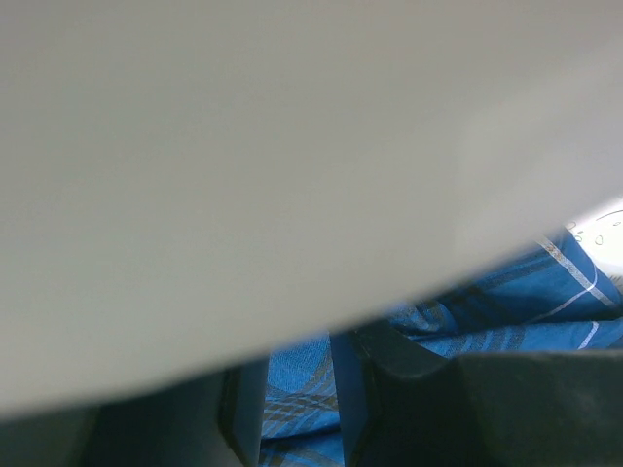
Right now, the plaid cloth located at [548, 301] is 13.4 cm from the gripper tips.
